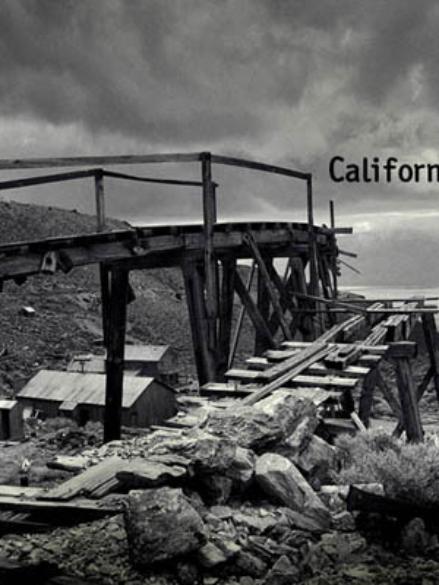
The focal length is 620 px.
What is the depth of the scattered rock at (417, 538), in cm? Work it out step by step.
Edges: (416, 518), (415, 553)
Actual size ~ 24.0 cm
Size in pixels = sqrt((416 - 415)**2 + (553 - 518)**2) = 35 px
Distance = focal length * actual size / size in pixels = 620 * 24.0 / 35 = 425.1 cm
